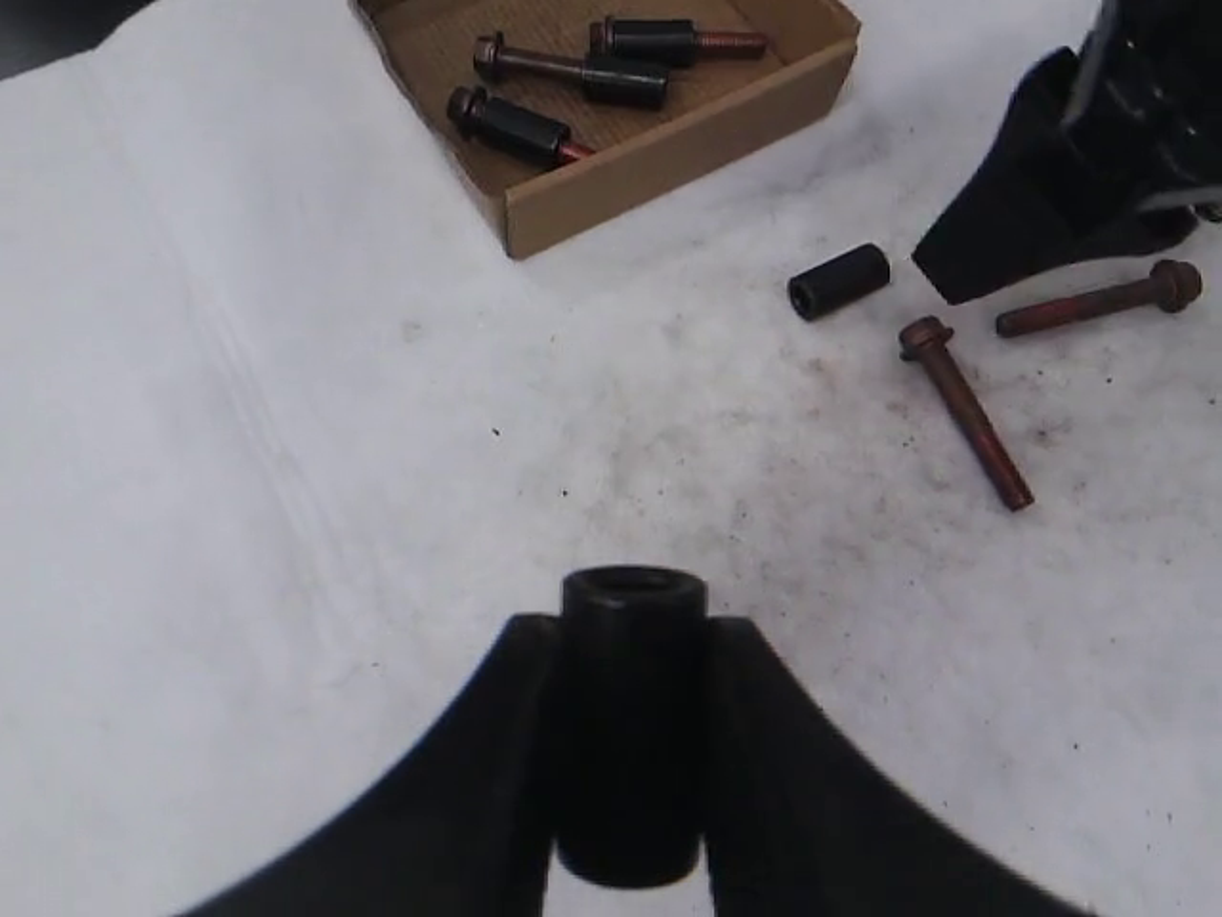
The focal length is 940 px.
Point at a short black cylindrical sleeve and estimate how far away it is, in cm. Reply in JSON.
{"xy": [634, 763], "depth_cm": 10.4}
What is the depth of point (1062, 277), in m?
0.363
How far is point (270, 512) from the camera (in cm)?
31.9
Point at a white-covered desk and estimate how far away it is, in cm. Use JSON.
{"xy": [289, 499], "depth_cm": 32.1}
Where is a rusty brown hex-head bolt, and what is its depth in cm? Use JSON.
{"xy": [963, 409], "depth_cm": 32.9}
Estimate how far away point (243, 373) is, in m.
0.340
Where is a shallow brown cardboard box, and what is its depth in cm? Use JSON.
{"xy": [650, 169], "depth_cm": 35.4}
